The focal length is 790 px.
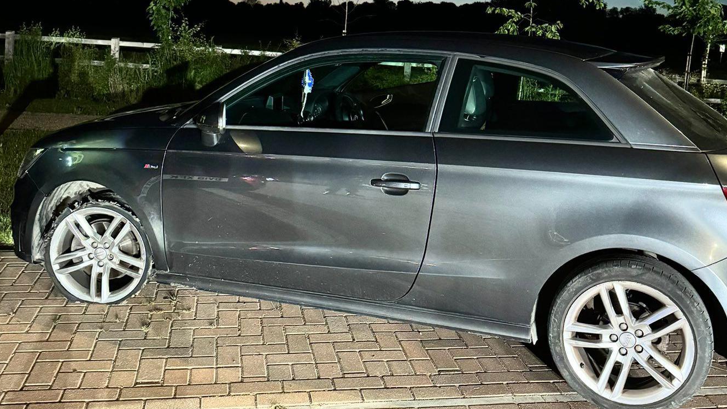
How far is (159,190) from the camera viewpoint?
470 centimetres

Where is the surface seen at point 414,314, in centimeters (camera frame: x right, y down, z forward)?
(28, 60, 431)

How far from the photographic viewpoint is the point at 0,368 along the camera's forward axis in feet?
13.8

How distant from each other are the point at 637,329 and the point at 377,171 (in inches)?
60.2

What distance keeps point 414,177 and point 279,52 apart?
12.7m

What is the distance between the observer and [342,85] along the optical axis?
4.93m

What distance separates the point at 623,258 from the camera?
3.89 m

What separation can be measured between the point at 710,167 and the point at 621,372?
1.09 metres

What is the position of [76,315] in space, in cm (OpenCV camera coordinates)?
(-177, 68, 493)

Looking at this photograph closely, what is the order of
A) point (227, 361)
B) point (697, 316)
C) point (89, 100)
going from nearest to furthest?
point (697, 316) → point (227, 361) → point (89, 100)

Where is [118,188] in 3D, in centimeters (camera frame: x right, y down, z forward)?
(-148, -10, 482)

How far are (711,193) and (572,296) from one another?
0.83 m

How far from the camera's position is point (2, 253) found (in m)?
6.06

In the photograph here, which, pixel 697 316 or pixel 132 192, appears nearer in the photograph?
pixel 697 316

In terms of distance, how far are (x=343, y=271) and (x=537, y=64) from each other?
151cm

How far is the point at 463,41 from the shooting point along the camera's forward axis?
433 cm

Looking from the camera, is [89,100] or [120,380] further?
[89,100]

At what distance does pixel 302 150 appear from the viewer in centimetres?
434

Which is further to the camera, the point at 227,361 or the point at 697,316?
the point at 227,361

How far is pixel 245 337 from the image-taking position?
4.72 m

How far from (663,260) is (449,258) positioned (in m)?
1.07

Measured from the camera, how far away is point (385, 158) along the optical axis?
4148 mm

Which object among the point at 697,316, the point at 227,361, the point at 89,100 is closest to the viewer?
the point at 697,316
